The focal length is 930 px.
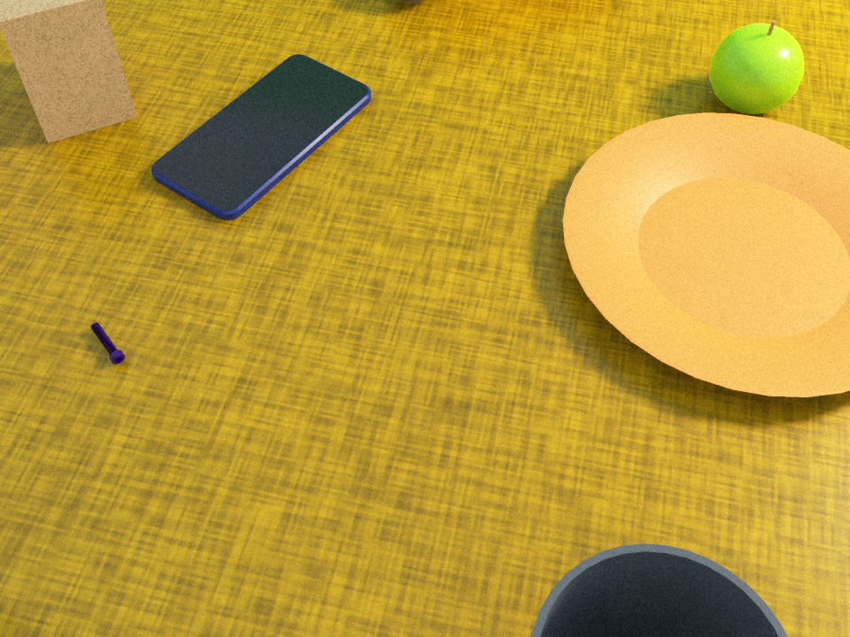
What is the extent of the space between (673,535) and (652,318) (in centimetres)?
12.4

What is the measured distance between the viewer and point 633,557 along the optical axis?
33.8 cm

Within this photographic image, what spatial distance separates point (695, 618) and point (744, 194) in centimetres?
31.0

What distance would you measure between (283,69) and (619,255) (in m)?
0.271

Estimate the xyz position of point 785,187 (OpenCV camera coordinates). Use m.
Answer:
(0.229, -0.083, 0.587)

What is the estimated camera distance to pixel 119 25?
0.684 meters

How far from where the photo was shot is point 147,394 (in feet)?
1.624

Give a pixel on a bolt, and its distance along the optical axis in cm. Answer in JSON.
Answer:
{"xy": [108, 344], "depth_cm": 50.6}

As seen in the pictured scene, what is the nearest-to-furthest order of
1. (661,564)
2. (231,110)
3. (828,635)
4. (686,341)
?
1. (661,564)
2. (828,635)
3. (686,341)
4. (231,110)

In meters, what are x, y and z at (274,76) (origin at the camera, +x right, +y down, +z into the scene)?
(-0.104, -0.167, 0.639)

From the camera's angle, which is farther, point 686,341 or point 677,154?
point 677,154

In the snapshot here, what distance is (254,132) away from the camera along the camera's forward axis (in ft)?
1.987

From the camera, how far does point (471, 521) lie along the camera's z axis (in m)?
0.454

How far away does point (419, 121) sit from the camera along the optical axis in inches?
24.65

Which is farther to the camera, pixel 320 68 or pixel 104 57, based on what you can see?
pixel 320 68

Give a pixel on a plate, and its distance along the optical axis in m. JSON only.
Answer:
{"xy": [722, 249], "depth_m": 0.556}

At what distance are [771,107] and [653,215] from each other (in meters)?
0.123

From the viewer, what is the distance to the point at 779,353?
506 mm

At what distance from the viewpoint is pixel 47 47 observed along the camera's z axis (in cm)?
55.7
